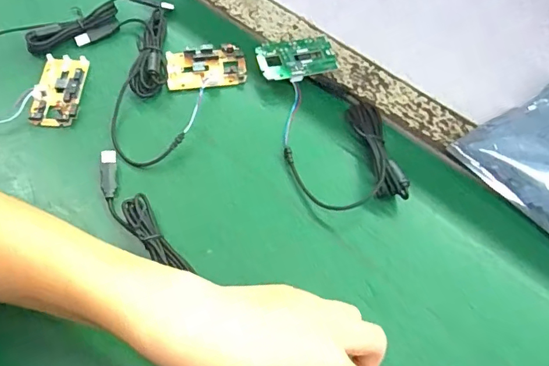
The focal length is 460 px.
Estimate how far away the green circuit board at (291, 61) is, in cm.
45.8
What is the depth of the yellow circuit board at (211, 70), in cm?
46.3
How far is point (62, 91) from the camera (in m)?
0.449
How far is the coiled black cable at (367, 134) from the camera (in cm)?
41.9
